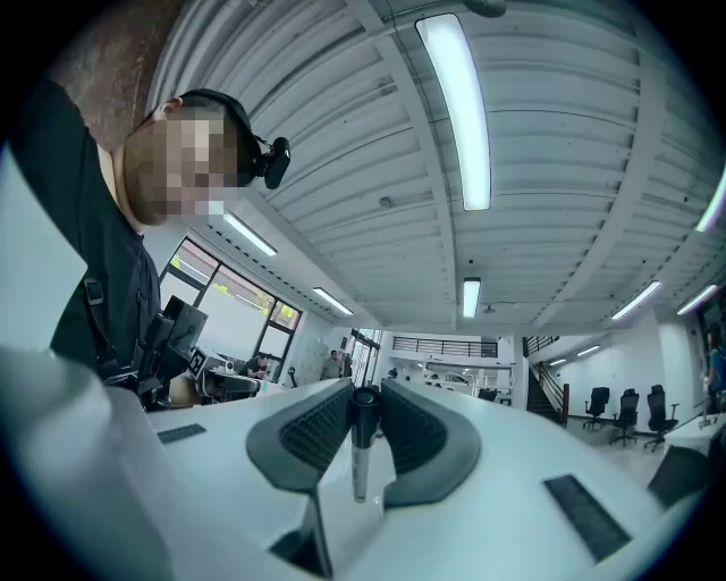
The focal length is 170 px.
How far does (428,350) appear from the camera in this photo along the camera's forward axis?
211.67 inches

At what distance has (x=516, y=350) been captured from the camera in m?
2.94

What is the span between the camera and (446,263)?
1.93 meters

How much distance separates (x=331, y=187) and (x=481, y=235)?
1.67m

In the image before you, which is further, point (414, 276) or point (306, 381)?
point (306, 381)

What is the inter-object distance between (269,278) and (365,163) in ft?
11.36

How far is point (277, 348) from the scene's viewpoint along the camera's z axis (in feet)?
13.81

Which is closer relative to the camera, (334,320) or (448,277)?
(448,277)

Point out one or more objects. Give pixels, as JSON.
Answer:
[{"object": "marker", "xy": [361, 460]}]

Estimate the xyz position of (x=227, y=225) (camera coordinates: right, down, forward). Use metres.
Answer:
(-2.412, -1.179, 2.394)

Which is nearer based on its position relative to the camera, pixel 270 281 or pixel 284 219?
pixel 284 219

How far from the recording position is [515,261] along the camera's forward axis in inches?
69.67

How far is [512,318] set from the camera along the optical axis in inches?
120.21

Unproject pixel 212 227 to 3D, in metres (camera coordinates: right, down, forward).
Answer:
(-2.931, -1.252, 2.514)

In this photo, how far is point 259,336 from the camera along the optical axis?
3.79m

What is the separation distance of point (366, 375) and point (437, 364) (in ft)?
9.67

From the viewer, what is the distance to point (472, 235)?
65.60 inches

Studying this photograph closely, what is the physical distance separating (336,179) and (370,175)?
0.34 m
